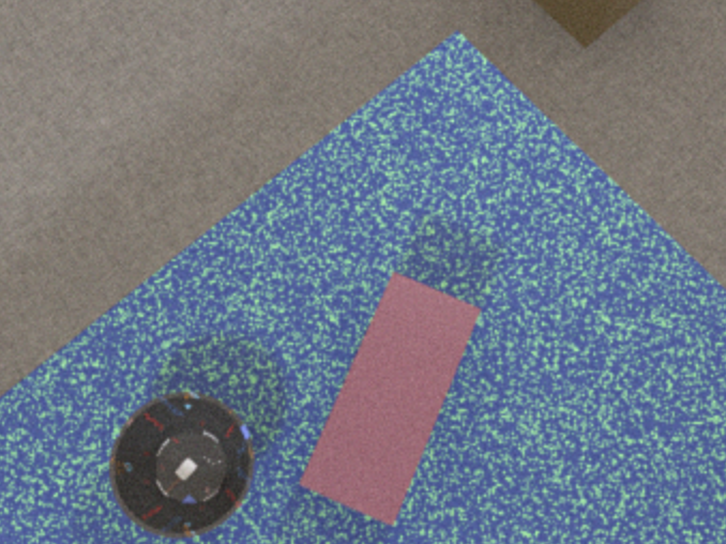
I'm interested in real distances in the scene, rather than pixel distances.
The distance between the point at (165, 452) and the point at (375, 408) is 8.1 inches.
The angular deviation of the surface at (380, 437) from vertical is 90°.
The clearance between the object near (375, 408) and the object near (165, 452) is 1.6 inches.
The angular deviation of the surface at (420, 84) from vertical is 90°.
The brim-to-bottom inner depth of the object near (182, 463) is 2.0 inches.
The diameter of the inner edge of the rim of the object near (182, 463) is 4.6 inches.
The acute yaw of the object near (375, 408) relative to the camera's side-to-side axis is 67°.
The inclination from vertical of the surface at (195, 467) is 90°.
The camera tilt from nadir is 17°.
